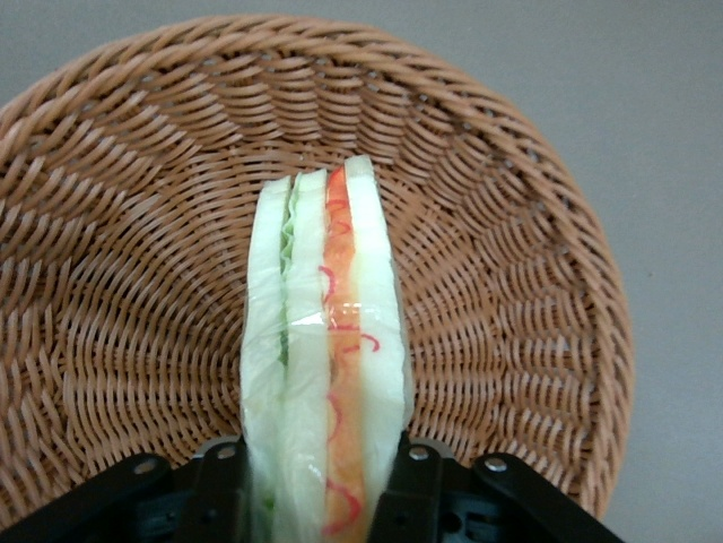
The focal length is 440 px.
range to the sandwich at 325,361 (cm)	12.5
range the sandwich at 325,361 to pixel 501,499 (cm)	5.6
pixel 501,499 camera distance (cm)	10.1
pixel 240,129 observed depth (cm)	19.4
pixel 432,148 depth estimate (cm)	18.9
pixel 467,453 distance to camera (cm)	22.3
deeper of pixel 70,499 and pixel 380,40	pixel 380,40
